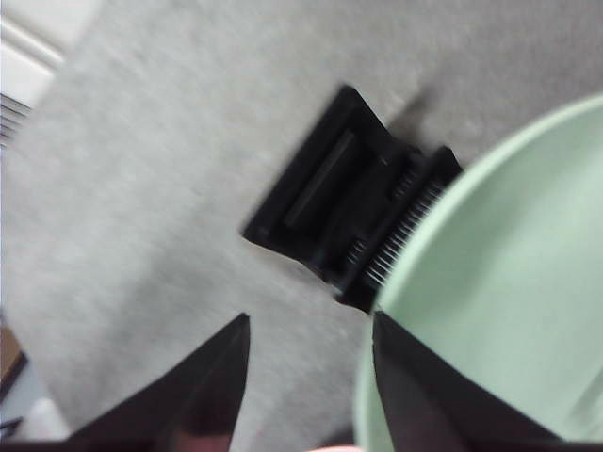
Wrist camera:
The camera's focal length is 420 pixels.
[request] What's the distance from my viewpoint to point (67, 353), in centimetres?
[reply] 43.0 centimetres
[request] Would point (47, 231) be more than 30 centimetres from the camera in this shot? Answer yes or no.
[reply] Yes
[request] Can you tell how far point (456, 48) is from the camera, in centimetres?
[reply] 32.0 centimetres
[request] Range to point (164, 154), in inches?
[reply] 17.2 inches
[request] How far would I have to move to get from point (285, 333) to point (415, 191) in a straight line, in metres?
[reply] 0.159 metres
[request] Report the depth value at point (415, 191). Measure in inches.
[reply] 9.2 inches
